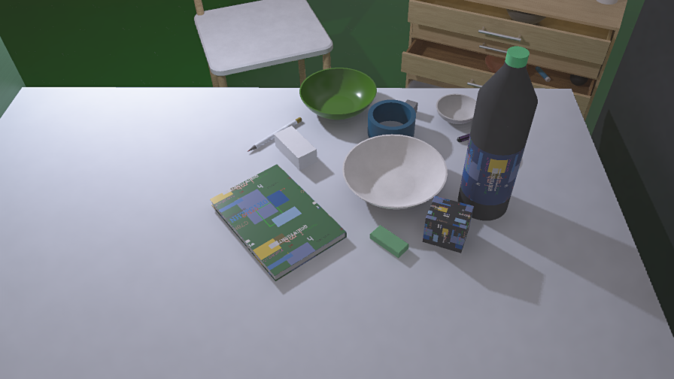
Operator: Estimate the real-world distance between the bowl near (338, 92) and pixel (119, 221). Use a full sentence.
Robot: The bowl near (338, 92) and pixel (119, 221) are 20.8 inches apart.
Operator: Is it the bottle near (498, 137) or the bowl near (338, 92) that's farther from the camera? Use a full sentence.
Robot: Between the bottle near (498, 137) and the bowl near (338, 92), the greater distance from the camera belongs to the bowl.
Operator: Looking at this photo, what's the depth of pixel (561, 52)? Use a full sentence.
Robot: The picture puts pixel (561, 52) at a depth of 77.9 inches.
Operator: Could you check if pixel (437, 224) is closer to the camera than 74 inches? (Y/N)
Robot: Y.
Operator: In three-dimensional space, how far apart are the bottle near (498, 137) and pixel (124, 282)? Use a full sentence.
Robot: Measured point to point, the bottle near (498, 137) and pixel (124, 282) are 24.9 inches apart.
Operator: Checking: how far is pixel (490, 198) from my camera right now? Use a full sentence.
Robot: From the viewpoint of this photo, pixel (490, 198) is 37.2 inches away.
